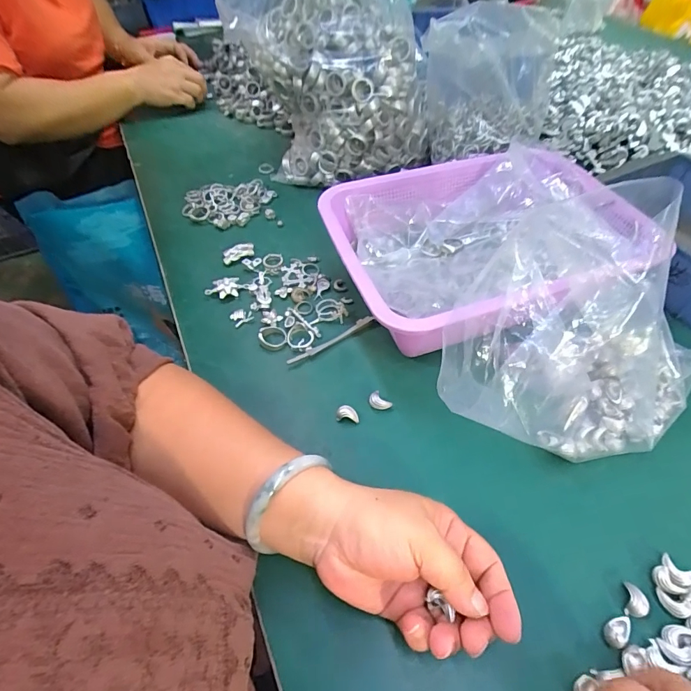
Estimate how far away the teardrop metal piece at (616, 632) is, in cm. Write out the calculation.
Edge pixels: (619, 616), (619, 649)
Real span ≈ 2.1 cm
Apparent span = 649 - 616 = 33 px
Focal length ≈ 410 px
Distance from the camera = focal length · real span / apparent span = 410 · 2.1 / 33 = 26.1 cm
